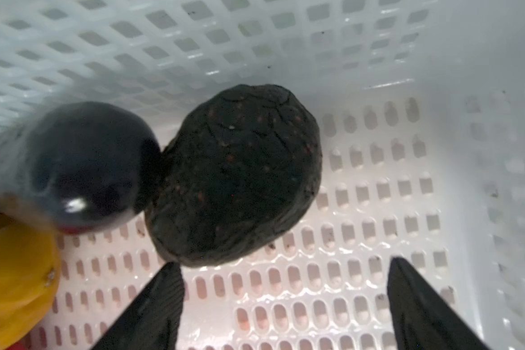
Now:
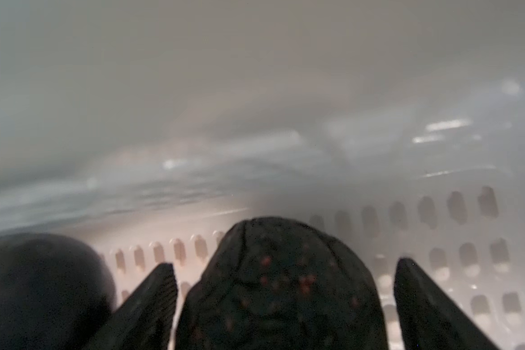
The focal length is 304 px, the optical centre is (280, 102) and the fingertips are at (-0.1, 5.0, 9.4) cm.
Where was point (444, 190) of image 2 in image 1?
[381, 100]
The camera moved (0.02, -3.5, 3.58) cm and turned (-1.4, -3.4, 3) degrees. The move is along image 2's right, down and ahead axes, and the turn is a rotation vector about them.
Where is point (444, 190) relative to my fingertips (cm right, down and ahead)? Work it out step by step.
Same point in image 1: (381, 100)
Lens distortion: small
With the camera's turn undone = (381, 100) rotated by (1.4, 3.4, -3) degrees = (401, 87)
Disparity in y = 87 - 190 = -103 px
Pixels from centre = 87 - 102 = -15 px
Depth = (focal length * move down - pixels from centre * move ahead) / disparity = (304 * (-3.5) - (-15) * 3.58) / (-103) = (-1064 - (-53.7)) / (-103) = -1010.3 / (-103) = 9.8 cm
Right of the camera ≈ 5.3 cm
Down from the camera ≈ 2.6 cm
Offset = (right, down, depth) - fingertips = (5.3, 2.6, 9.8) - (-0.1, 5.0, 9.4) = (5.4, -2.4, 0.4) cm
Would closing now pinch that exact spot? no
